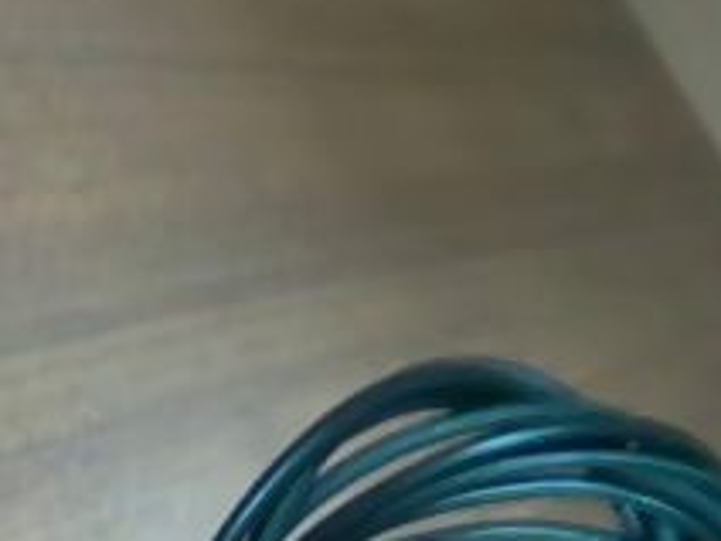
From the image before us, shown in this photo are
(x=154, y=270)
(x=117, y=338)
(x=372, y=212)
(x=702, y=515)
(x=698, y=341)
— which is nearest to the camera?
(x=702, y=515)

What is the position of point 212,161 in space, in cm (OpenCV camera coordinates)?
(-7.1, -5.1, 53.4)

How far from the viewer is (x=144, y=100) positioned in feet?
1.731

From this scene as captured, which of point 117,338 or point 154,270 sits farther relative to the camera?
point 154,270

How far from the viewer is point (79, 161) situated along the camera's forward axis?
0.482 meters

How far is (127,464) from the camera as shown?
0.418 m

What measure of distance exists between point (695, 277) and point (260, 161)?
36.6cm

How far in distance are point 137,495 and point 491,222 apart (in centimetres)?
31.3

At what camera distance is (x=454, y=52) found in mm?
726

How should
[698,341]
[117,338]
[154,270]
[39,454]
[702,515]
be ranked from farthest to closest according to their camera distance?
1. [698,341]
2. [154,270]
3. [117,338]
4. [39,454]
5. [702,515]

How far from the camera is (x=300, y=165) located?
1.884 feet

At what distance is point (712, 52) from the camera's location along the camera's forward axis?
90.5 centimetres

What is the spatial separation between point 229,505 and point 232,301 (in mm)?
100

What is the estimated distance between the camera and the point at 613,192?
30.24 inches

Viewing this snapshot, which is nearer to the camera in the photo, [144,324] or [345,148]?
[144,324]

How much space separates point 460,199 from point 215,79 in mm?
164

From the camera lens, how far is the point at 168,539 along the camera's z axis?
16.22 inches

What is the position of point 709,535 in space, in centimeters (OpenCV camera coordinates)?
(5.3, 4.0, 16.6)

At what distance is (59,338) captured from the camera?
42.9 cm

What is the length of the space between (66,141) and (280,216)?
0.367 feet

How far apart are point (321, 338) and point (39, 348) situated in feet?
0.475

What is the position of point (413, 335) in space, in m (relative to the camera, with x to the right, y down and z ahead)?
(0.026, 0.033, 0.560)
